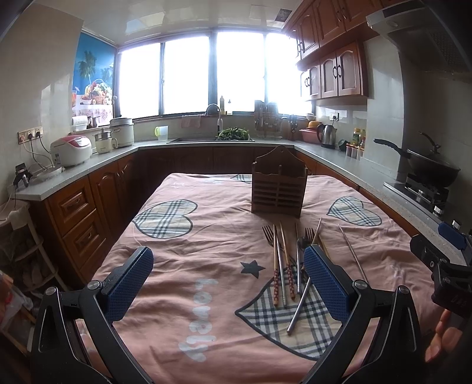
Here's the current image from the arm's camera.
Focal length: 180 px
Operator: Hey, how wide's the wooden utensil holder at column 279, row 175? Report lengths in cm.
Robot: 14.4 cm.
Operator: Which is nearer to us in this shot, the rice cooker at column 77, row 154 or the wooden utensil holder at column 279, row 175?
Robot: The wooden utensil holder.
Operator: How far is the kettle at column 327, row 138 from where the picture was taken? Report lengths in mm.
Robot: 1483 mm.
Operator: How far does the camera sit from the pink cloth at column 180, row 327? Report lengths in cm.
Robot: 19.6 cm.
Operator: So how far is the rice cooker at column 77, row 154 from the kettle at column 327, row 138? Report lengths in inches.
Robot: 81.1 in.
